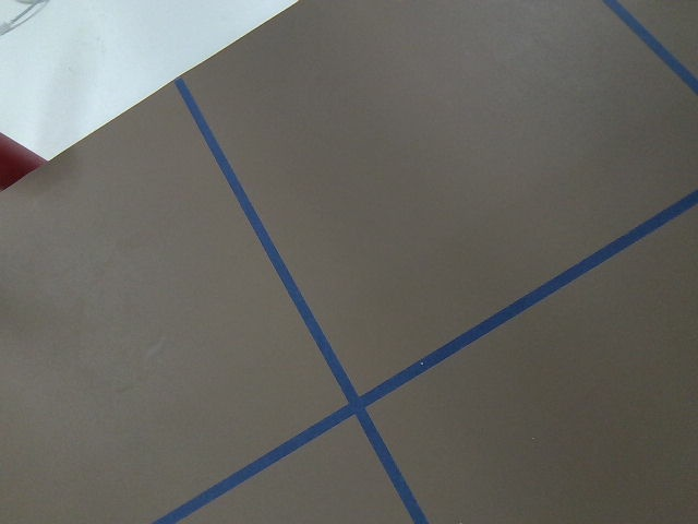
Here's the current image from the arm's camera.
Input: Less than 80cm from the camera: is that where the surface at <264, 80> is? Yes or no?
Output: Yes.
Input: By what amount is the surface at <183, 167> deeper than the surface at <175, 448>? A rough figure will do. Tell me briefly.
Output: By about 7cm.
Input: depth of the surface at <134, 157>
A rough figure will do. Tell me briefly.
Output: 53cm or so.
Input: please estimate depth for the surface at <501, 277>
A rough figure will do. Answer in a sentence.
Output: Its depth is about 43cm.
